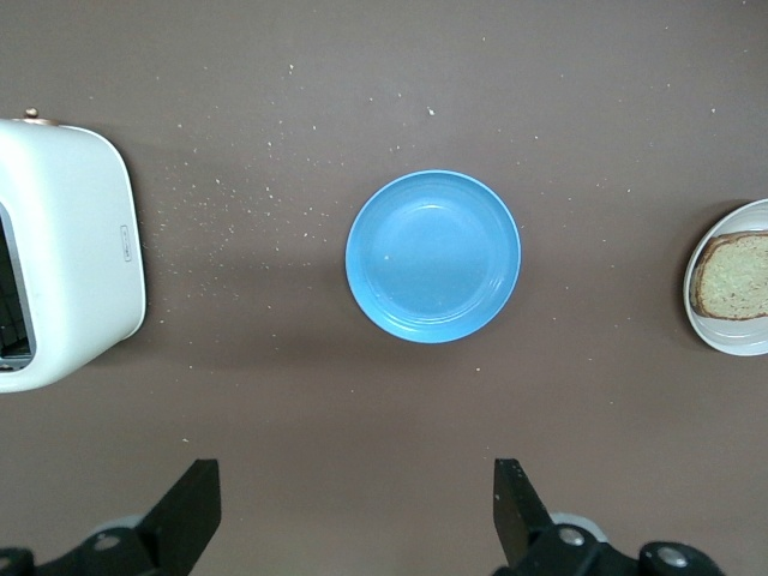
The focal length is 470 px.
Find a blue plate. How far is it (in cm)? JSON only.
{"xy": [433, 245], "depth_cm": 53.5}
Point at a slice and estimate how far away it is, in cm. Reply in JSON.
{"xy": [729, 285], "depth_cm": 57.2}
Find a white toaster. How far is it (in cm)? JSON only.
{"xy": [73, 299], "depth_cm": 39.0}
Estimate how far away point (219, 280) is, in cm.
53.7
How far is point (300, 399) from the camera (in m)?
0.582
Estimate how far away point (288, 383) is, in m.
0.576
